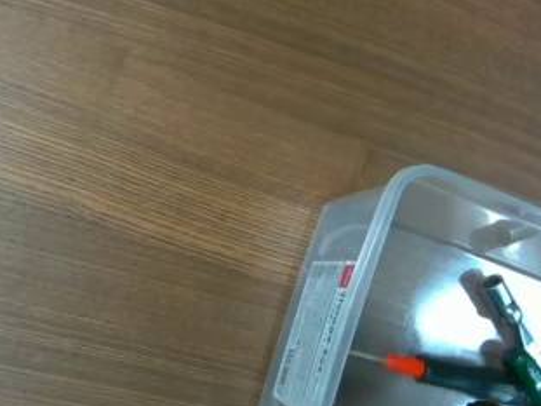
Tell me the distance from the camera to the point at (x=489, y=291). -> 15.6 in
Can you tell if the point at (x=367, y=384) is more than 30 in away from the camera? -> no
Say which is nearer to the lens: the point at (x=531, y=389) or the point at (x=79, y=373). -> the point at (x=79, y=373)
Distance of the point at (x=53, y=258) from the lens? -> 12.2 in
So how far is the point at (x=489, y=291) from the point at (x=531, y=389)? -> 2.7 in
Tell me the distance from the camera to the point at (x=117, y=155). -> 12.9 in
